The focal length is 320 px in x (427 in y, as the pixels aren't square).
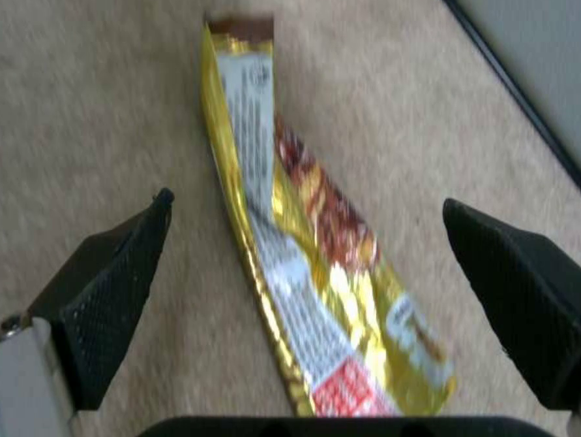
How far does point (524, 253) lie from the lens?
86 millimetres

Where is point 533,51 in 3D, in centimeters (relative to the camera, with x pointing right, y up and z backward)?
(30.5, 15.7, -39.7)

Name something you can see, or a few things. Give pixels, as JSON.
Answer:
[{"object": "yellow wrapper", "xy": [310, 241]}]

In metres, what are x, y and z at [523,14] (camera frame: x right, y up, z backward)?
(0.292, 0.191, -0.394)

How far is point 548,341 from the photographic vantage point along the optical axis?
0.08m

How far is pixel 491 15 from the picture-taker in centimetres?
42.0

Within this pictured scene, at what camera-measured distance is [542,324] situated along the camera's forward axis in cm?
7.9

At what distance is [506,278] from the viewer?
0.09 meters

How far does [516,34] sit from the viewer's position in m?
0.41

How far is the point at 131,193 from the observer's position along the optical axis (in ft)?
0.58

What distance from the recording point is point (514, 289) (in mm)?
88

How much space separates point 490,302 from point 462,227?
22 mm
